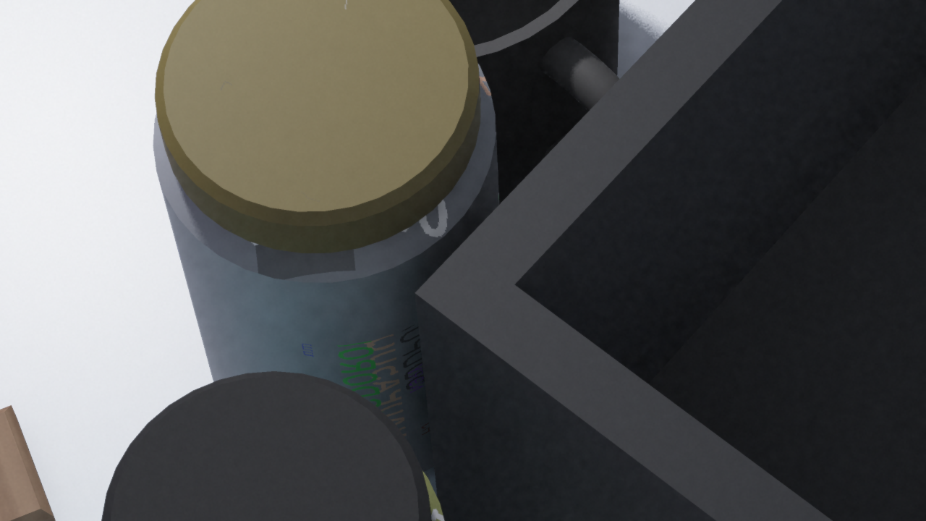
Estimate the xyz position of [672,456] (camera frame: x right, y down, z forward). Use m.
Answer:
(0.038, 0.036, 0.497)

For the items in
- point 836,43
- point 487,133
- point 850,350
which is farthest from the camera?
point 850,350

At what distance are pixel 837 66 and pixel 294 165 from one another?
0.14 m

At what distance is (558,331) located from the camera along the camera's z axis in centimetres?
51.0

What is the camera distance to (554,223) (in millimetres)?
520

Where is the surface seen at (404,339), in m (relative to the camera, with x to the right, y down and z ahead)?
(-0.012, 0.016, 0.560)

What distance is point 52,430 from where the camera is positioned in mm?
636

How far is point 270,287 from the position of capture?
53.6 centimetres

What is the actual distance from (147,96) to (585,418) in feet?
0.70

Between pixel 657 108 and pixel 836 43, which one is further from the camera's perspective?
pixel 836 43

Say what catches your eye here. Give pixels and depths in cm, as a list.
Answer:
- jar [323,183]: 51.8 cm

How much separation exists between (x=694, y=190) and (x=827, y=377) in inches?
3.23

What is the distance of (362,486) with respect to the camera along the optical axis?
496mm

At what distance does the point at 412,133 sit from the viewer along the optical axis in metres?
0.52

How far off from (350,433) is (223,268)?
5.5 cm

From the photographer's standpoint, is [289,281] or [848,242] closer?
[289,281]

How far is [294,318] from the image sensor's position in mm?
545

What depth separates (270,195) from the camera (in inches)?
20.35
